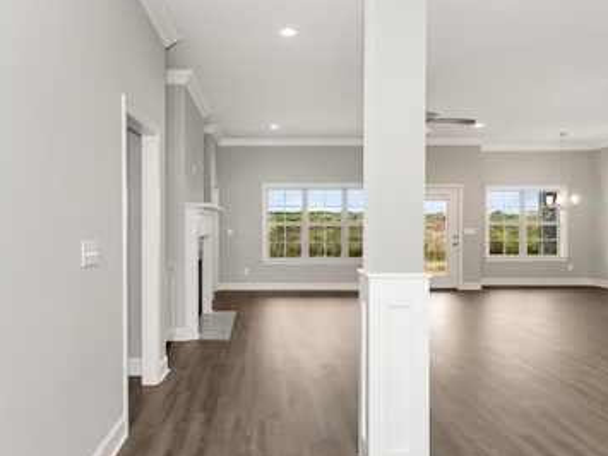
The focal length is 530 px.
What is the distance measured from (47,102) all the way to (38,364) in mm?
953

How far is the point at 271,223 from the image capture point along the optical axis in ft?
32.2

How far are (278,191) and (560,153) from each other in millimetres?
5692

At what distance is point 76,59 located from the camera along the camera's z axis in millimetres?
2169

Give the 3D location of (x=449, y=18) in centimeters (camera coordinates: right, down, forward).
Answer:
(113, -165, 431)

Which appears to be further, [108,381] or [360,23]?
[360,23]

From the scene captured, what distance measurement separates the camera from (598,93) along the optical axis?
680 cm

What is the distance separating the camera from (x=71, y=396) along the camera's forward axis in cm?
211

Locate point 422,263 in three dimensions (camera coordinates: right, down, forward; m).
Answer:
(0.53, 0.16, 2.48)

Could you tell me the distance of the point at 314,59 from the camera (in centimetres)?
500

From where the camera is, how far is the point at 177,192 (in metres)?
5.07

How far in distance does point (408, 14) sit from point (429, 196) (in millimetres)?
8165

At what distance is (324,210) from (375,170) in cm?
747

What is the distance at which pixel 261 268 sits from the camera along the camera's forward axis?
32.0 feet

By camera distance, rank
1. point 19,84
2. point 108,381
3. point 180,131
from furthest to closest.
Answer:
point 180,131, point 108,381, point 19,84

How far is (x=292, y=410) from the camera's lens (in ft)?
11.2

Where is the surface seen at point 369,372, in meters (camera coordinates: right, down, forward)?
(0.29, 0.67, 2.46)

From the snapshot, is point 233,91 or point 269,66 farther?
point 233,91

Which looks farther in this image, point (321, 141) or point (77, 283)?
point (321, 141)

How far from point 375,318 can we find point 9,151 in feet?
5.41

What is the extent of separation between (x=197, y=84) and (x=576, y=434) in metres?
4.62

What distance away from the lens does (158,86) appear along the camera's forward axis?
3887 millimetres

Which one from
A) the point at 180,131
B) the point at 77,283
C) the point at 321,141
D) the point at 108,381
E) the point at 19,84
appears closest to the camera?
the point at 19,84
